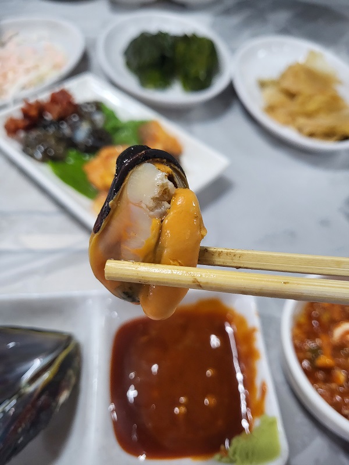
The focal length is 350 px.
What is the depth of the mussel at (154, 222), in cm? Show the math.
Endpoints: (174, 157), (125, 300)
True size ≈ 5.4 cm
Size in pixels = sqrt((174 - 125)^2 + (300 - 157)^2) = 151 px
Distance from the camera = focal length * true size / size in pixels = 350 * 5.4 / 151 = 12.5 cm
